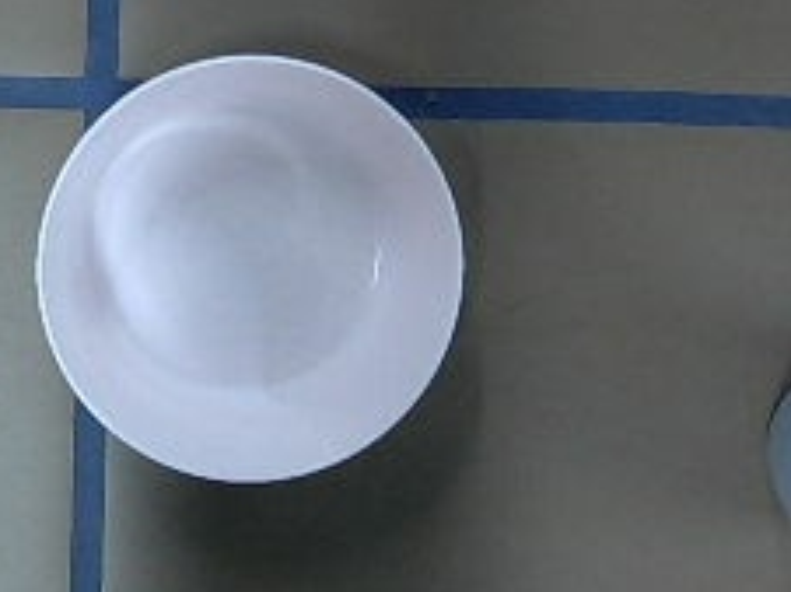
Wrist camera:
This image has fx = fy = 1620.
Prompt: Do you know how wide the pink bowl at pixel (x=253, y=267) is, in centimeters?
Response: 12.4 centimeters

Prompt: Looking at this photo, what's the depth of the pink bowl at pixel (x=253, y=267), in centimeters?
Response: 49.5 centimeters

